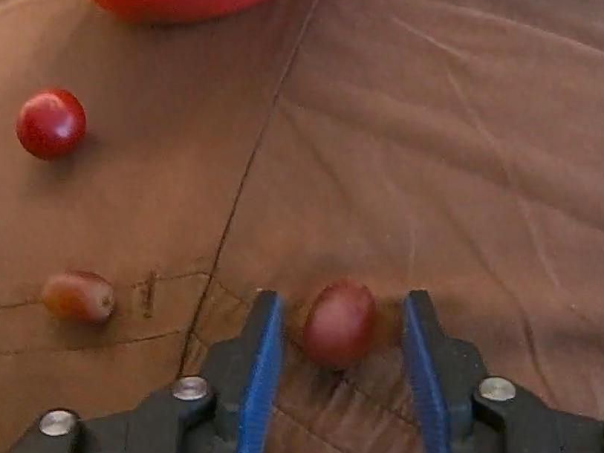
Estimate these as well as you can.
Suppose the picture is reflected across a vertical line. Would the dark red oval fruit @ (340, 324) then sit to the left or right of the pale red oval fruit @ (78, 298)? left
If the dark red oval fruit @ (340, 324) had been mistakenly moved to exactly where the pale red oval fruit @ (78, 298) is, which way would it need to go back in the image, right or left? right
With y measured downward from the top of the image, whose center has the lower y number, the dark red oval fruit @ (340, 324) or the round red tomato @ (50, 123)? the round red tomato
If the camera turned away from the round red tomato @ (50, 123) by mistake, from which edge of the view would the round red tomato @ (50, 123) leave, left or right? left
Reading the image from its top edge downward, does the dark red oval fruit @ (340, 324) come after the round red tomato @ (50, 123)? yes
